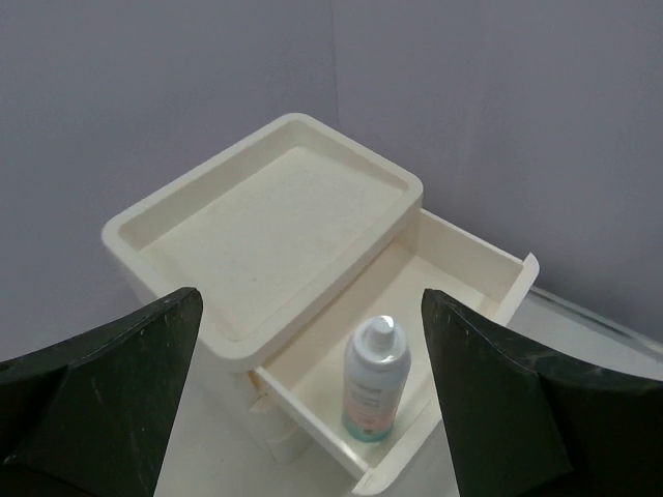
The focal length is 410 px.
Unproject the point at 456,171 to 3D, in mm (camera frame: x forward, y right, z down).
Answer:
(636, 208, -127)

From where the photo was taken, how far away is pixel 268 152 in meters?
0.484

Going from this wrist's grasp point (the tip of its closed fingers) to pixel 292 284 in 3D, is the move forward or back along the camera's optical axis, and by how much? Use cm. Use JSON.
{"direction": "forward", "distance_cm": 20.9}

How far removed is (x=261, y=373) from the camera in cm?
31.7

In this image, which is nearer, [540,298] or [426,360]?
[426,360]

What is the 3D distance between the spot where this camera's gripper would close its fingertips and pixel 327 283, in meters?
0.202

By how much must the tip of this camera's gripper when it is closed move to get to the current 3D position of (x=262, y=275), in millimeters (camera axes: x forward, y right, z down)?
(218, -50, 4)

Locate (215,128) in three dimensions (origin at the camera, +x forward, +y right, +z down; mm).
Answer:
(550, -146, -168)

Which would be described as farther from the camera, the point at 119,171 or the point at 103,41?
the point at 119,171

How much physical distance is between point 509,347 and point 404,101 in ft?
1.953

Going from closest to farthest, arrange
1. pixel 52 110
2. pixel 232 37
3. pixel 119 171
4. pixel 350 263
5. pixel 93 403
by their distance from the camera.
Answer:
pixel 93 403 < pixel 350 263 < pixel 52 110 < pixel 119 171 < pixel 232 37

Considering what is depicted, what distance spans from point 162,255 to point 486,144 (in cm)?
45.9

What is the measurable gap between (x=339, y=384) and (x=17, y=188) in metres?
0.368

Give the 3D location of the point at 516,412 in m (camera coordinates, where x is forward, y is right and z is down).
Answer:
(0.076, 0.036, 0.030)

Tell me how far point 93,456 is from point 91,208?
0.445 m

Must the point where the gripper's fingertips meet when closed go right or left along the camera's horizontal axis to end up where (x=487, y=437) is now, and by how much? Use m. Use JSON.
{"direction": "right", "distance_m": 0.042}

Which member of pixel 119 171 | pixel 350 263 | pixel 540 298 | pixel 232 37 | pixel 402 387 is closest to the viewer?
pixel 402 387

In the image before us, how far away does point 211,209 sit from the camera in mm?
440

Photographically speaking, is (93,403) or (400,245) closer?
(93,403)

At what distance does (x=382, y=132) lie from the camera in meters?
0.683

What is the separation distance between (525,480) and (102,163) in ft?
1.614

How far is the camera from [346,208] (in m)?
0.425

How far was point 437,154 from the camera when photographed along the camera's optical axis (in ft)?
2.098

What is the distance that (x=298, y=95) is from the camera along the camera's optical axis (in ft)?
2.118

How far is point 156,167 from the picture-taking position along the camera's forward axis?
1.658 ft

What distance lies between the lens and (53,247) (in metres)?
0.447

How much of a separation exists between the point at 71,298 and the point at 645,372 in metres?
0.746
